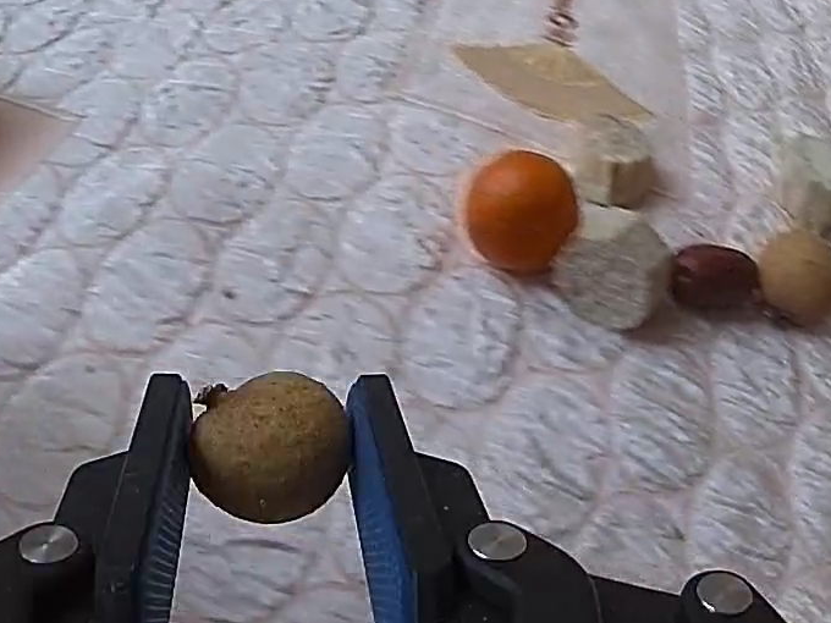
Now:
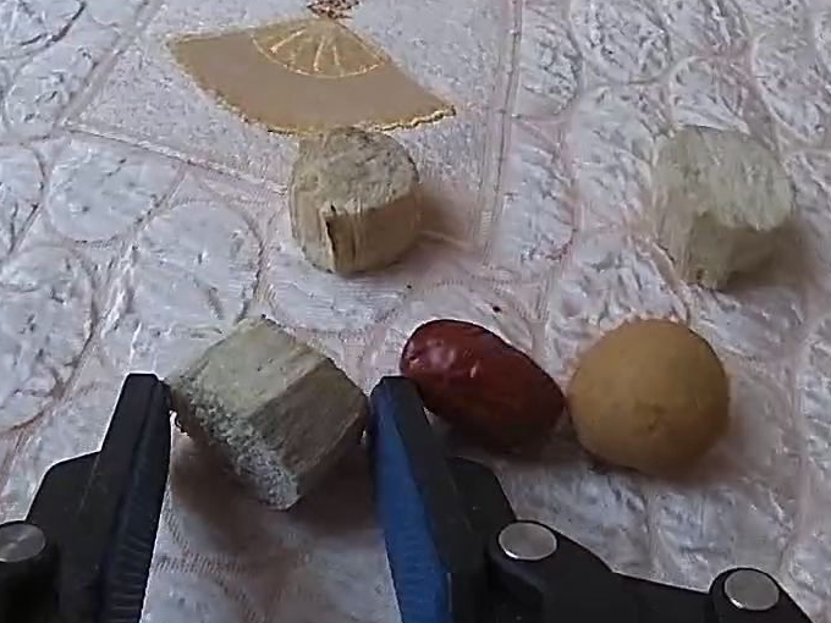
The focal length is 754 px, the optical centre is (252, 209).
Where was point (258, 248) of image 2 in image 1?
hidden
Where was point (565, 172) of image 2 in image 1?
[723, 159]
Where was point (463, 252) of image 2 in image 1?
[672, 199]
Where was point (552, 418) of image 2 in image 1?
[748, 285]
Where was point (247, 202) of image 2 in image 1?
hidden
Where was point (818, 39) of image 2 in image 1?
out of view
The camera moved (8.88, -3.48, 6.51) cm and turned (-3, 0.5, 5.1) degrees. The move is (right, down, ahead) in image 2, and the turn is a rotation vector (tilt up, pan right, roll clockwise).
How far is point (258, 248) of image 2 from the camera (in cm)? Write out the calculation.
In image 1: hidden, so can't triangulate
Depth by eye ≈ 15.7 cm
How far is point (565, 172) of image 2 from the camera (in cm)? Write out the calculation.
In image 1: (723, 159)
Lens distortion: too large to triangulate
Depth by eye ≈ 16.0 cm
